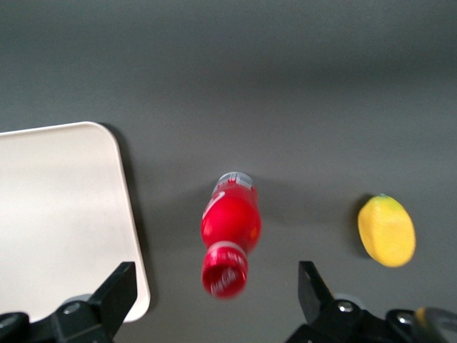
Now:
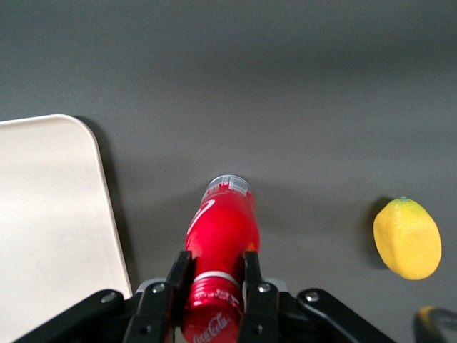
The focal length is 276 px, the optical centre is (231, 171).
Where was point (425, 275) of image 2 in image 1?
[401, 263]
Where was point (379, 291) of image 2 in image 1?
[363, 277]
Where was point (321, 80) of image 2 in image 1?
[312, 92]
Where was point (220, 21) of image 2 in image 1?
[224, 41]
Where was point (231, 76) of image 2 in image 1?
[234, 89]
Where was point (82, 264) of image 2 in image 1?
[104, 250]
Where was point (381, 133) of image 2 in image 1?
[365, 139]
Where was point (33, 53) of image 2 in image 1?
[65, 69]
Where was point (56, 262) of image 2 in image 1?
[82, 248]
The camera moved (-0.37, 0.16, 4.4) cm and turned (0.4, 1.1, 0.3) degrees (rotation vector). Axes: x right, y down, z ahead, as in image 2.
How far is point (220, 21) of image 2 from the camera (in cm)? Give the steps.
Match in image 1: (224, 41)
Lens distortion: small
With the camera's turn undone = (224, 41) rotated by (-0.4, -1.1, -0.3) degrees = (218, 43)
Parallax in y = 43 - 21 = 22 px
Pixels from centre = 43 - 171 = -128 px
Depth = (focal length * move down - pixels from centre * move ahead) / parallax = (276 * 0.16 - (-128) * 4.4) / 22 = (44.16 - (-563.2)) / 22 = 607.36 / 22 = 27.6 cm
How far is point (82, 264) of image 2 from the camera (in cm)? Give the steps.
Match in image 1: (104, 250)
Lens distortion: small
With the camera's turn undone = (104, 250) rotated by (-0.4, -1.1, -0.3) degrees = (98, 254)
Parallax in x = 98 - 82 = 16 px
Pixels from centre = 98 - 231 = -133 px
Depth = (focal length * move right - pixels from centre * move ahead) / parallax = (276 * (-0.37) - (-133) * 4.4) / 16 = (-102.12 - (-585.2)) / 16 = 483.08 / 16 = 30.2 cm
